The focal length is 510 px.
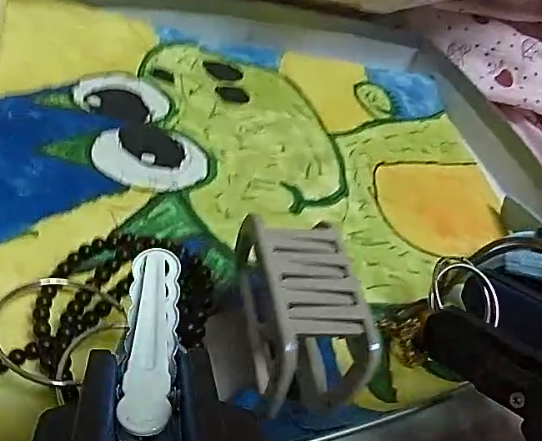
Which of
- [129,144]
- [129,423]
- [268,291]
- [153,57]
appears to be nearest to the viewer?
[129,423]

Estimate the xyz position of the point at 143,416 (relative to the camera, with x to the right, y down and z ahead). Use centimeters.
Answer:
(-2.6, 4.3, 10.4)

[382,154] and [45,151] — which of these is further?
[382,154]

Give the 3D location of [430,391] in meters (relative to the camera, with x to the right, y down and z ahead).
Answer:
(0.067, 0.066, 0.192)

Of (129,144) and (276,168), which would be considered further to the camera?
(276,168)

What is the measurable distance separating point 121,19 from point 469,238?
0.233 m

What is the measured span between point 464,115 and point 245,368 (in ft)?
0.909

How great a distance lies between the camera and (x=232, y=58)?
1.005 feet

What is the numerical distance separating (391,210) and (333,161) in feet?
0.133

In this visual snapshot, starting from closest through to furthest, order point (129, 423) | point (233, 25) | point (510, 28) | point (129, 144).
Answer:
1. point (129, 423)
2. point (129, 144)
3. point (233, 25)
4. point (510, 28)

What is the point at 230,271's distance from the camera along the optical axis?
0.653 ft

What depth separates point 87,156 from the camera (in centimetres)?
21.3

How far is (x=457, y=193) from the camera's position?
11.97 inches

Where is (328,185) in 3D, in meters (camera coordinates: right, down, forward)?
(0.030, -0.018, 0.259)

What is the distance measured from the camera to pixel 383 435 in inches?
6.96

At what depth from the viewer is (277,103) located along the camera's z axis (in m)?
0.293

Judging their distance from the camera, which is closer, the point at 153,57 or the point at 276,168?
the point at 276,168

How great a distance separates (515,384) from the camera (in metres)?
0.130

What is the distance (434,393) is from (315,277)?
88mm

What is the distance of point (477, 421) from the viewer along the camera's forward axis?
0.197 metres

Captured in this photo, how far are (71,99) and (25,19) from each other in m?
0.055

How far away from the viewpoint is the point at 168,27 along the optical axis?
0.290 meters

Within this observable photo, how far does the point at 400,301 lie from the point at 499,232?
11.3cm
